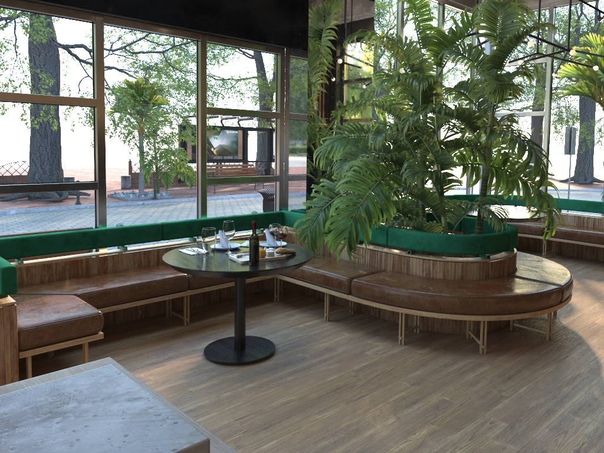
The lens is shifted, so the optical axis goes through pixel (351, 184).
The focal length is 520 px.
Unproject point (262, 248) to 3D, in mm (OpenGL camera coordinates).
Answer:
(-693, -490, -4049)

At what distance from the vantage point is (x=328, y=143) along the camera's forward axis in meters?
5.41

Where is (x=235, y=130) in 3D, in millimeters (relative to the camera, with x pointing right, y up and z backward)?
(-1218, 568, -5450)

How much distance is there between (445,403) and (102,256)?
118 inches

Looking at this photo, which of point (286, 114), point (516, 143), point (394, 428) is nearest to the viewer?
point (394, 428)

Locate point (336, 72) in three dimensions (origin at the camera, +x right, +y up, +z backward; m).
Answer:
(-0.17, 1.25, -5.83)

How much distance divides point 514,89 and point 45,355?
410 centimetres

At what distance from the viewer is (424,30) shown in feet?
17.8

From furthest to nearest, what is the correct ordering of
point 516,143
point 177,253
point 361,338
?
1. point 516,143
2. point 361,338
3. point 177,253

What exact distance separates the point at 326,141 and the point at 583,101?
4.38 meters

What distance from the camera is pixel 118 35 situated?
4542 mm

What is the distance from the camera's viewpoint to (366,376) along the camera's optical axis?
3583 mm

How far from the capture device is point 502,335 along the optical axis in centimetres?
442

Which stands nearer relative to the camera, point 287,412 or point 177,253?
point 287,412

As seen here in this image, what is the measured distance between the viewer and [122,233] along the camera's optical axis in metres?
4.48

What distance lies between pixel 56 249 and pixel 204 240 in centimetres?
133

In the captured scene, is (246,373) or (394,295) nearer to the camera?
(246,373)

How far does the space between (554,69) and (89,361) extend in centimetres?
719

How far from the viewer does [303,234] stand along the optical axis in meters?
5.20

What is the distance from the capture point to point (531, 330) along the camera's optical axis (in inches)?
180

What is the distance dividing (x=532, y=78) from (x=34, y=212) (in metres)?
4.59

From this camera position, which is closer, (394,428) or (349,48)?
(394,428)

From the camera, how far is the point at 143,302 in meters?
4.16
